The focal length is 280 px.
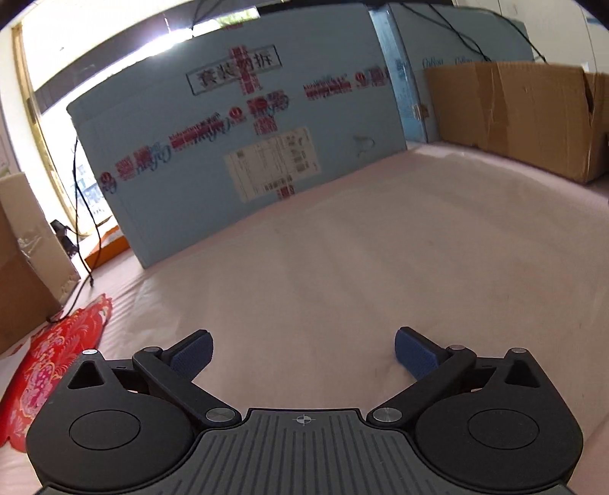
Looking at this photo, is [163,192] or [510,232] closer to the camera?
[510,232]

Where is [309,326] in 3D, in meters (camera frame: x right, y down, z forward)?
(0.003, 0.042, 0.189)

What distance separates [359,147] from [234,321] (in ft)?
1.115

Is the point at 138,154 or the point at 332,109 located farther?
the point at 332,109

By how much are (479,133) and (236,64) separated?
1.223ft

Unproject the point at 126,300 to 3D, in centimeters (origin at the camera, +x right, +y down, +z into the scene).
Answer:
(-23.2, 4.8, 31.4)

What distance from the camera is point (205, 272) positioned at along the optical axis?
30.5 cm

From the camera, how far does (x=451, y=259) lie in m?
0.196

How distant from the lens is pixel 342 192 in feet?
1.209

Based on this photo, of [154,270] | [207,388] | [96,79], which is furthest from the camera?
[96,79]

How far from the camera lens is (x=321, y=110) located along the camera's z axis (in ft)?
1.237

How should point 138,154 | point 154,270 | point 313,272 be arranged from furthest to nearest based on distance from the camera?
point 154,270 > point 138,154 > point 313,272

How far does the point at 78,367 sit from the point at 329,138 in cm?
41.5

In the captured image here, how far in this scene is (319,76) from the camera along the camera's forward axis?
353 mm

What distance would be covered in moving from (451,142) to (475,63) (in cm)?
17.7

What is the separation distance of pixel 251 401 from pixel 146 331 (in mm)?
155

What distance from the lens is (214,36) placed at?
11.02 inches

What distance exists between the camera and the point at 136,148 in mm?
308

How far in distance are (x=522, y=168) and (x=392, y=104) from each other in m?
0.236

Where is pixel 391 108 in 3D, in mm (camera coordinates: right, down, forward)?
(144, -258, 409)

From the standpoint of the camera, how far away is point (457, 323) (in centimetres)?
14.6

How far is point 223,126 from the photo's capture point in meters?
0.343
